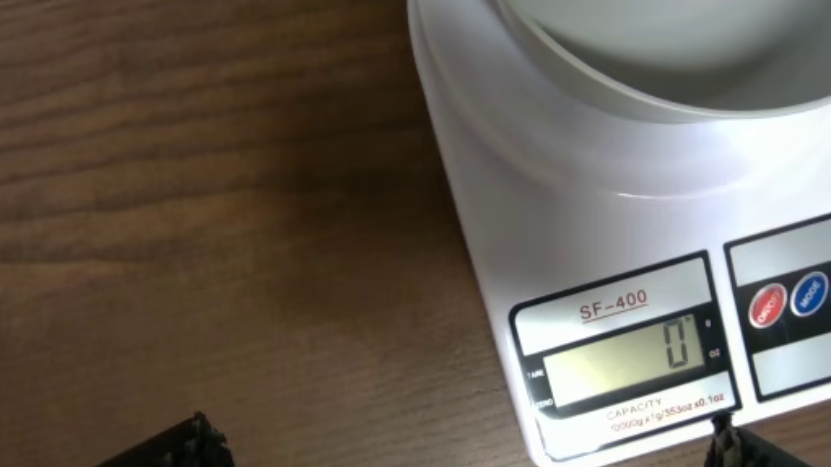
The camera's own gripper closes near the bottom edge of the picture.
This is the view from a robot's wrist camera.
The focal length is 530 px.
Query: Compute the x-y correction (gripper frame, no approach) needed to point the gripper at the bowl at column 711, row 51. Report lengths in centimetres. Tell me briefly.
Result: Go 7.2 cm to the right and 6.2 cm up.
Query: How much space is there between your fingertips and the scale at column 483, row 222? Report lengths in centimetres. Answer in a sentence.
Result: The gap between the jaw tips and the scale is about 8.8 cm.
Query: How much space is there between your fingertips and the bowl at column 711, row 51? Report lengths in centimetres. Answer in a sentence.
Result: The gap between the jaw tips and the bowl is about 13.7 cm.
